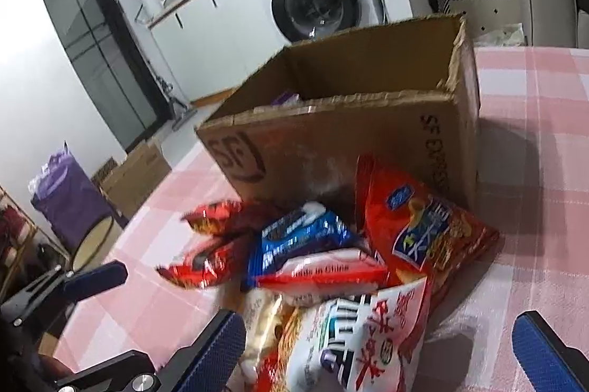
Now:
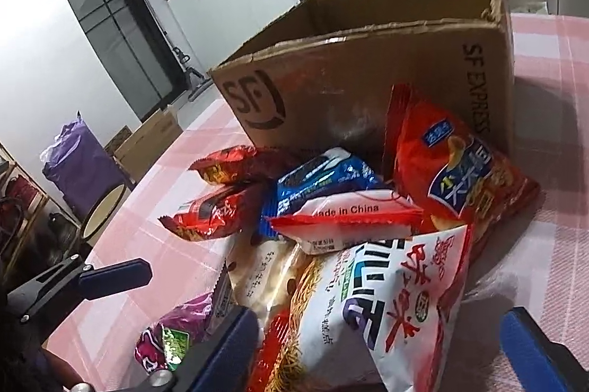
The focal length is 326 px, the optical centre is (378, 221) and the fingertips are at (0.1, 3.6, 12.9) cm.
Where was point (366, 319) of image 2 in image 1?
[339, 365]
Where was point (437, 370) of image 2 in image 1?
out of view
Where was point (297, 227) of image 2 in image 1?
[280, 285]
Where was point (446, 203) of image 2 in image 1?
[408, 258]
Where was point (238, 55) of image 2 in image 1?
[220, 114]
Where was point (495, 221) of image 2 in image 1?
[455, 269]
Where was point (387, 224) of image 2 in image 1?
[356, 282]
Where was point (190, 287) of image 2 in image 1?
[186, 329]
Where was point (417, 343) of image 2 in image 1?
[383, 382]
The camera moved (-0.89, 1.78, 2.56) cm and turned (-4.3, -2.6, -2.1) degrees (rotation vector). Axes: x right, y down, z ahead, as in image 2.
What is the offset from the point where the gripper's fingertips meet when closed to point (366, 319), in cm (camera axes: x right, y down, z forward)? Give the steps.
Match in image 1: (339, 365)
Lens distortion: too large to triangulate
Depth by eye ≈ 11.0 cm
Right of the camera = (x − centre x) × depth / focal length = (366 − 378) × 11.0 / 326 = -0.4 cm
Down from the camera = (y − centre y) × depth / focal length = (319 − 221) × 11.0 / 326 = 3.3 cm
Offset = (right, down, depth) − fingertips = (-0.4, 3.3, 11.0) − (0.1, 3.6, 12.9) = (-0.5, -0.3, -1.9) cm
Between the fingers? yes
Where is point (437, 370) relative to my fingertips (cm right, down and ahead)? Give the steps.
Match in image 1: out of view, so can't triangulate
Depth by eye ≈ 11.5 cm
Right of the camera ≈ 2.2 cm
Down from the camera ≈ 5.8 cm
Offset = (right, down, depth) − fingertips = (2.2, 5.8, 11.5) − (0.1, 3.6, 12.9) = (2.1, 2.2, -1.4) cm
Between the fingers? maybe
